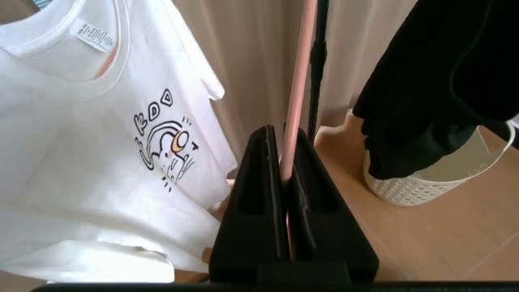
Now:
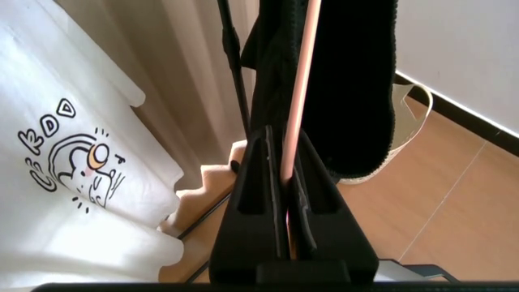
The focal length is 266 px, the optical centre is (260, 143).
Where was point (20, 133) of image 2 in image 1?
[135, 116]
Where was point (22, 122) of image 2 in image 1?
[137, 107]
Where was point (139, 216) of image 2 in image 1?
[197, 198]
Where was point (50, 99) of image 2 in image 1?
[158, 89]
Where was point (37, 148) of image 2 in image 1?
[143, 129]
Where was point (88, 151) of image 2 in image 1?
[174, 136]
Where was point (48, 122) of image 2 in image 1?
[153, 108]
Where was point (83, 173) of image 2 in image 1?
[166, 155]
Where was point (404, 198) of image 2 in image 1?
[456, 233]
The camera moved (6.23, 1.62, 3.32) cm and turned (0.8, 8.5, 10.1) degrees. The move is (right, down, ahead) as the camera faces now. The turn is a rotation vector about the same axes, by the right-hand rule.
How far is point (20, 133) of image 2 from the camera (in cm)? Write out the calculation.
In image 1: (135, 116)
Lens distortion: too large to triangulate
Depth ≈ 35.3 cm
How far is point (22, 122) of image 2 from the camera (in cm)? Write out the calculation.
In image 1: (137, 107)
Lens distortion: too large to triangulate
Depth ≈ 35.6 cm
